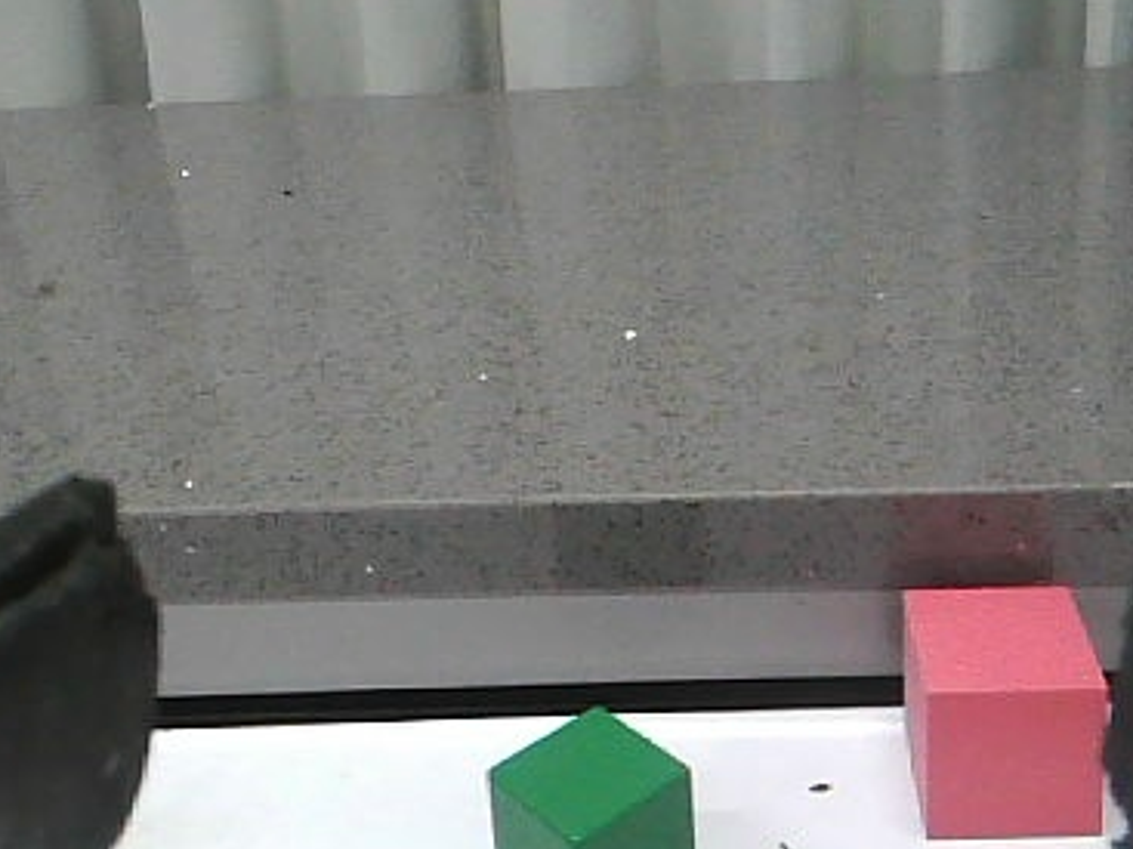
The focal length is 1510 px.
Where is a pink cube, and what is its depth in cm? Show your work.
Pixel: (1007, 686)
Edge pixels: (1006, 588), (1006, 835)
Size in pixels = 835 - 588 = 247 px
Physical size ≈ 8.3 cm
Depth = focal length × physical size / size in pixels = 1510 × 8.3 / 247 = 50.7 cm
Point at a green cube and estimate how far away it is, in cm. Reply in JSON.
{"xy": [588, 804], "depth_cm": 47.4}
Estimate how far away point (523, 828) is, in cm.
48.1
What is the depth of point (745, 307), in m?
0.73
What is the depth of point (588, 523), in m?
0.56
